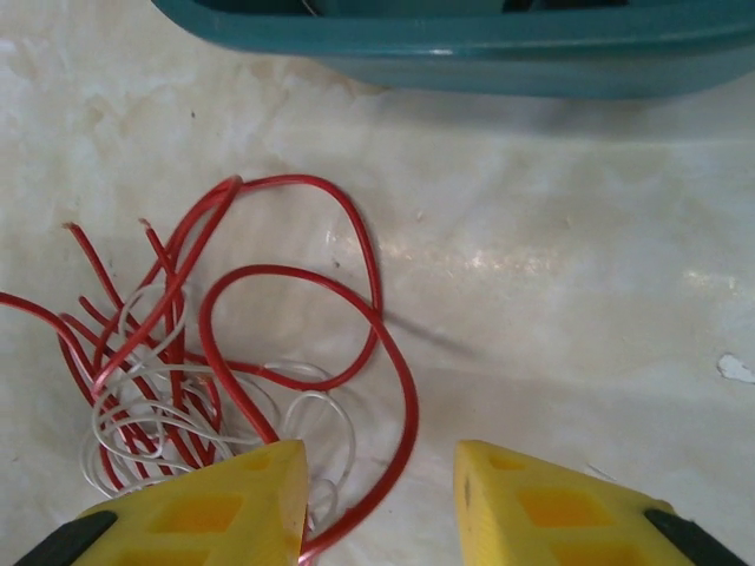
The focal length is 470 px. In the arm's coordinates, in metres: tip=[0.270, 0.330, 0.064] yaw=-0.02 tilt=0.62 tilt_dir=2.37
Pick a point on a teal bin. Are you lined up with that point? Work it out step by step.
Teal bin: pixel (540, 47)
Where the gripper would land if lowered straight down: (461, 397)
Gap right in the image ≈ 0.032 m
Gap up in the image ≈ 0.071 m
Image right, in the arm's axes = (cos(yaw), sin(yaw)) = (cos(-0.02), sin(-0.02)) = (1.000, -0.020)
Image up, in the arm's axes = (-sin(yaw), cos(yaw)) = (0.020, 1.000)
Move = gap right × image right + gap up × image up = 0.032 × (1.000, -0.020) + 0.071 × (0.020, 1.000) = (0.033, 0.070) m
New position = tip + move = (0.270, 0.330) + (0.033, 0.070) = (0.303, 0.400) m
Distance to move = √(0.033² + 0.070²) = 0.077 m
Lined up (within 0.02 m)? 0.077 ≥ 0.02, so no
